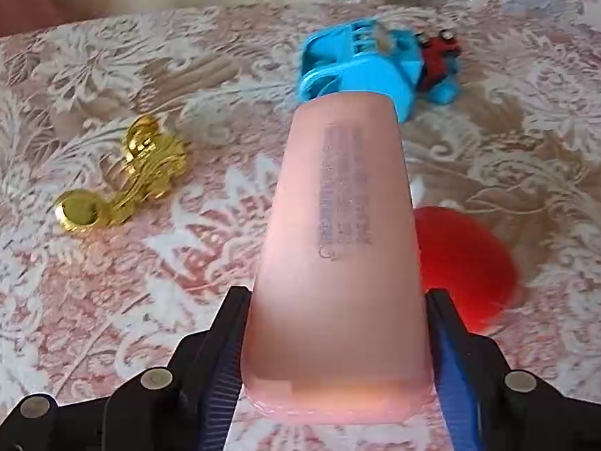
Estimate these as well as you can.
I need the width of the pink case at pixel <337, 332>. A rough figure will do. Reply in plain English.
The real width of the pink case at pixel <337, 332> is roughly 4cm.
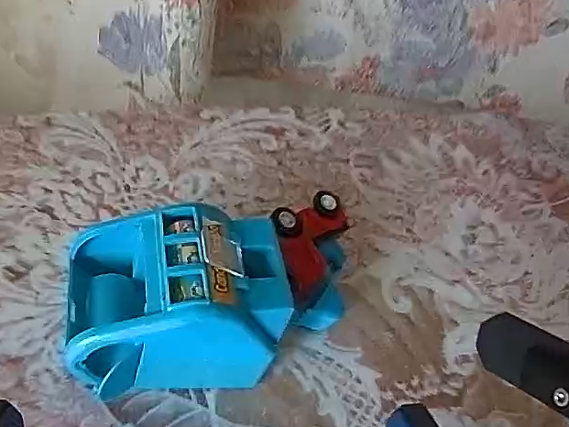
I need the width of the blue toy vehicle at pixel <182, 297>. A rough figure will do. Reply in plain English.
The real width of the blue toy vehicle at pixel <182, 297> is roughly 7cm.
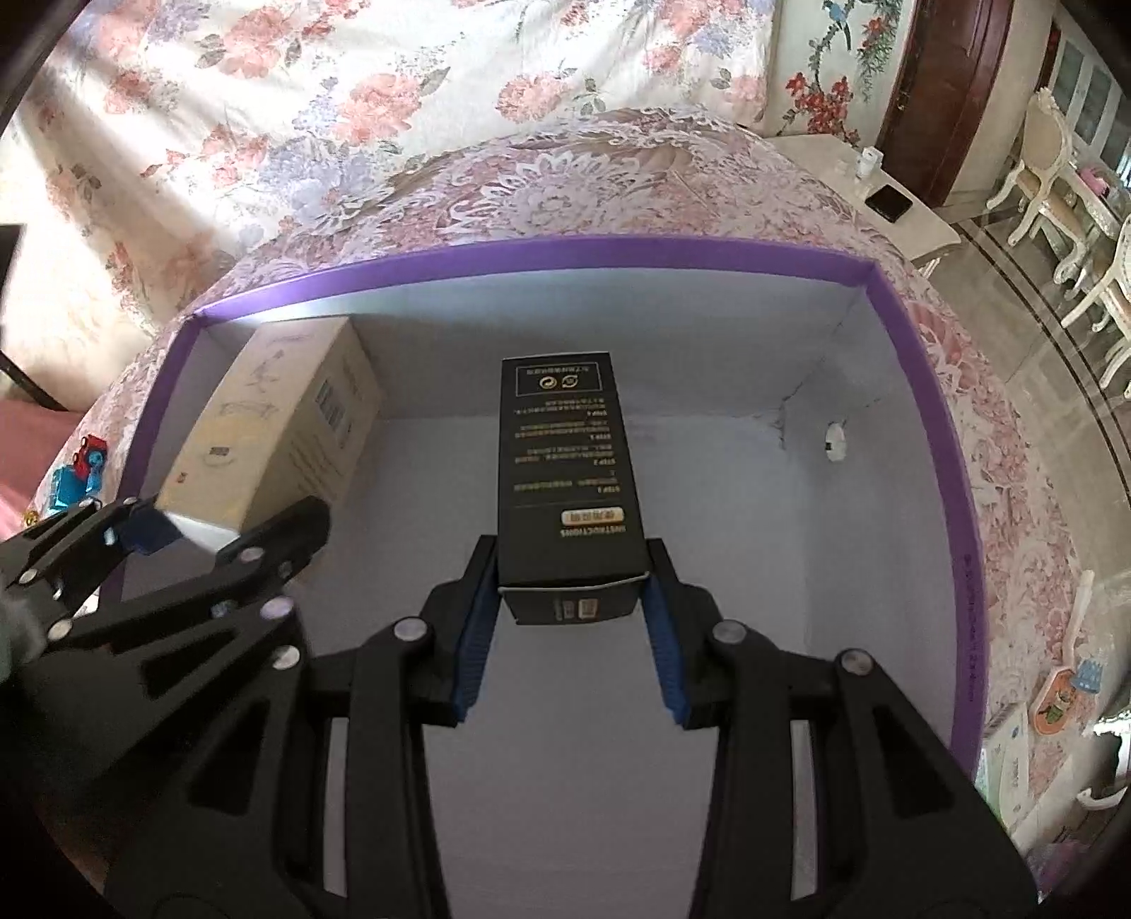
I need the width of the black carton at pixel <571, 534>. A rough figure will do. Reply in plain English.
The real width of the black carton at pixel <571, 534> is roughly 4cm.
